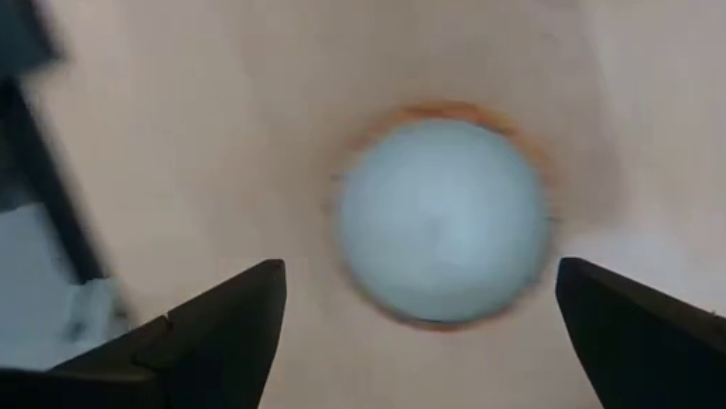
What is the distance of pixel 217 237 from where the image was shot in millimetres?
169

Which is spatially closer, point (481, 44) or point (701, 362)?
point (701, 362)

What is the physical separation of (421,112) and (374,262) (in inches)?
2.14

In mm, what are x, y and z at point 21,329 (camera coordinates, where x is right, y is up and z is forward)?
(-148, -54, 199)

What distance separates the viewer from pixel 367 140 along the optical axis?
15.0cm

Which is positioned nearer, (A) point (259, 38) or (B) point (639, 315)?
(B) point (639, 315)

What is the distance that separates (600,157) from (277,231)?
0.363 feet

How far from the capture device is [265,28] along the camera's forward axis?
14.6cm

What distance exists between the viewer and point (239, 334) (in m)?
0.081

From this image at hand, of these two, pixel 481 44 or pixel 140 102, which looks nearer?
pixel 481 44

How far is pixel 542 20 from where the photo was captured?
0.131 meters

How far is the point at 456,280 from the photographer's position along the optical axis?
0.513 feet

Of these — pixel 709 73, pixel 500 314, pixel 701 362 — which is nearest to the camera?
pixel 701 362

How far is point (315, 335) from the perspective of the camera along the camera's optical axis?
0.172 m

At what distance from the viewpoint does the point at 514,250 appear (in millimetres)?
150

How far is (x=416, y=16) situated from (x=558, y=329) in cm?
11.5

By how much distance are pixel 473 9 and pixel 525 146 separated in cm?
4.5

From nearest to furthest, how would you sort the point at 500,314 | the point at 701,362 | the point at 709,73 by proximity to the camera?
the point at 701,362 → the point at 709,73 → the point at 500,314

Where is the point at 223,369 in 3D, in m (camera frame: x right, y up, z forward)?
(-0.023, -0.027, 0.075)

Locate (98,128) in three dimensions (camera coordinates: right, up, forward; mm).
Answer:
(-96, 28, 166)

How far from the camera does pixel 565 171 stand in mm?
141

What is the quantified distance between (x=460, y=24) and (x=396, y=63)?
23 mm
